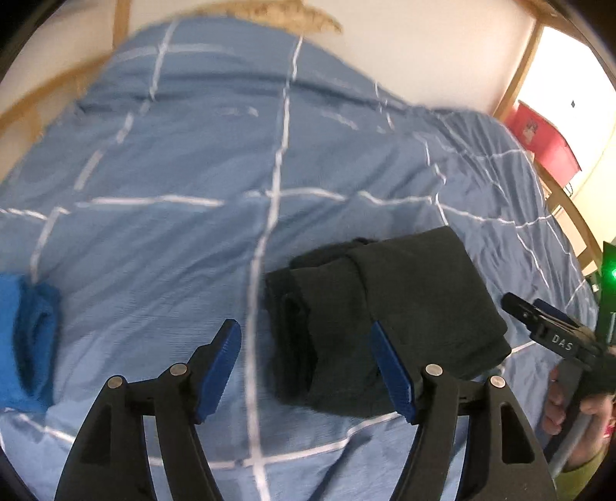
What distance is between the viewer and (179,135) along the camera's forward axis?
312 mm

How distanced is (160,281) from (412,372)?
226 mm

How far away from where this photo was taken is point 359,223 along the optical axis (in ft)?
0.997

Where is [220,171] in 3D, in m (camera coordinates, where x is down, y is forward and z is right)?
(-0.119, 0.279, -0.110)

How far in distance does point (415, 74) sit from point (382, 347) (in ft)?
3.710

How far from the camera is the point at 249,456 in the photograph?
0.141 metres

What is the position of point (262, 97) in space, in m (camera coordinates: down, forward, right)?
(-0.380, 0.444, -0.098)

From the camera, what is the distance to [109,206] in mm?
220

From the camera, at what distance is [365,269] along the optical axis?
18.9cm

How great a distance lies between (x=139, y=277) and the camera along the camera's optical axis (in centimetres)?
20.0

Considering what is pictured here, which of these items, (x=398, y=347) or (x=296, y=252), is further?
(x=296, y=252)

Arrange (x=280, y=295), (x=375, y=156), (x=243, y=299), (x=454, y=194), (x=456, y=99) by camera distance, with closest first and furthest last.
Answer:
(x=280, y=295) < (x=243, y=299) < (x=375, y=156) < (x=454, y=194) < (x=456, y=99)

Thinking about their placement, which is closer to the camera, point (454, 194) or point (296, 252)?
point (296, 252)

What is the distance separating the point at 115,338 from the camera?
16.0 centimetres

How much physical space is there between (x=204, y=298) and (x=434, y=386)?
203 mm

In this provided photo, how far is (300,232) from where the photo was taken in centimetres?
27.0

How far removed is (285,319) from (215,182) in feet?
0.640

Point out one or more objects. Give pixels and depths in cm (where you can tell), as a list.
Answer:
- folded blue garment (27, 339)
- blue checked duvet (173, 239): 22.9 cm
- black pants (381, 316)
- red box (546, 142)
